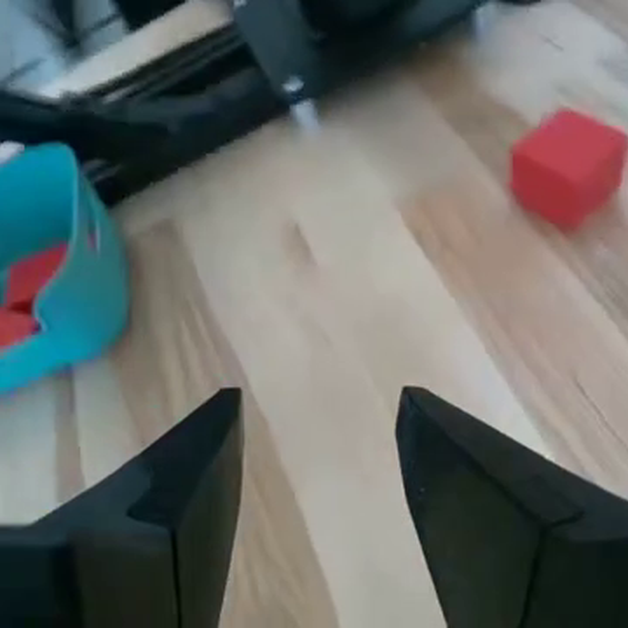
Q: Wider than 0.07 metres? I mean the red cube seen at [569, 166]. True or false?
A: false
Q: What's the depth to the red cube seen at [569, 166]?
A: 203 millimetres
